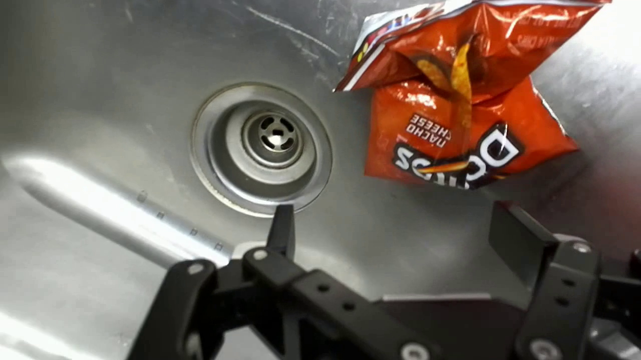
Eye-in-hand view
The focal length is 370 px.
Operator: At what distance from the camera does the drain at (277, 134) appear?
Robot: Depth: 33.9 cm.
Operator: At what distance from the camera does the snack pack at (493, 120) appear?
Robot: Depth: 20.4 cm.
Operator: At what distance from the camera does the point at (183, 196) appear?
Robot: Depth: 31.5 cm.
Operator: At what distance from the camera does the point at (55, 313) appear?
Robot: Depth: 25.1 cm.
